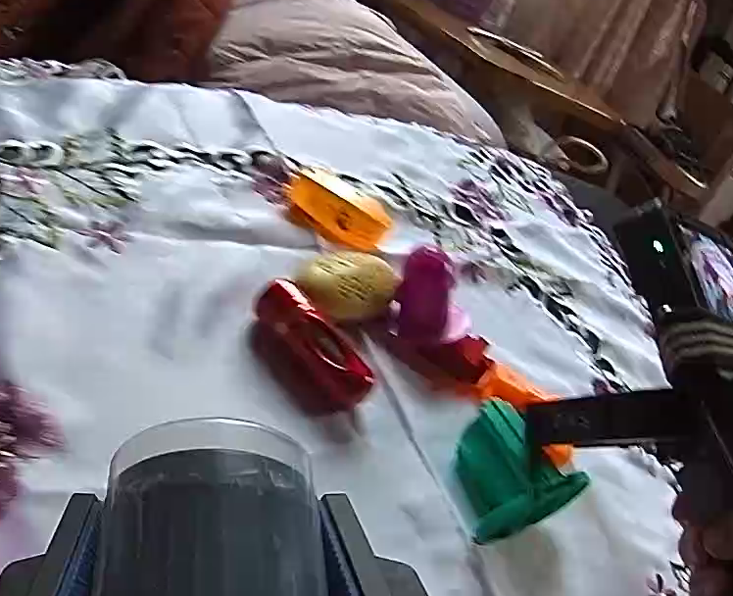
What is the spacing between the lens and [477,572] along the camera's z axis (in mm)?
248

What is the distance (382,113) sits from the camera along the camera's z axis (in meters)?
0.679

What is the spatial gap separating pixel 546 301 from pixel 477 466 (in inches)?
8.83

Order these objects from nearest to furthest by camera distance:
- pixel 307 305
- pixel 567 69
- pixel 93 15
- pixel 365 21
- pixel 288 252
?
pixel 307 305, pixel 288 252, pixel 93 15, pixel 365 21, pixel 567 69

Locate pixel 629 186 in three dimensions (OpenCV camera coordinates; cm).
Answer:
(91.7, -38.2, 190.7)

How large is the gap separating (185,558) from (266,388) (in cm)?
18.8

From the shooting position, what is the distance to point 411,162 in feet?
1.794

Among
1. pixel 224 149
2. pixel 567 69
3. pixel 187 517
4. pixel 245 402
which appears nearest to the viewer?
pixel 187 517

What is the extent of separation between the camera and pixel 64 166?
319 mm

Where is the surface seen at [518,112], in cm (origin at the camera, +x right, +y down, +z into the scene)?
(33.7, -38.8, 121.3)

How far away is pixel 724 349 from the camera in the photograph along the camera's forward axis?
199 mm

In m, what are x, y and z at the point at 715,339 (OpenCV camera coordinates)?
(0.135, 0.012, 0.202)

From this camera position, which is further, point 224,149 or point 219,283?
point 224,149

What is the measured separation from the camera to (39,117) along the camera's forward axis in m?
0.349

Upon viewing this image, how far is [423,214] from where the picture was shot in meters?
0.479

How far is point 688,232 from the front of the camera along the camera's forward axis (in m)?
0.240

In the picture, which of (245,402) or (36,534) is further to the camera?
(245,402)

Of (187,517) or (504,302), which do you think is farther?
(504,302)

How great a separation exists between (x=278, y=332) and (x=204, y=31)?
0.506 m

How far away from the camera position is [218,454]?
0.326 ft

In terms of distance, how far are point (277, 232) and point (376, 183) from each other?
0.142m

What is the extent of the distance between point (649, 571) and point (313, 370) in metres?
0.235

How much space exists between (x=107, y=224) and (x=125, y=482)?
23.6 centimetres
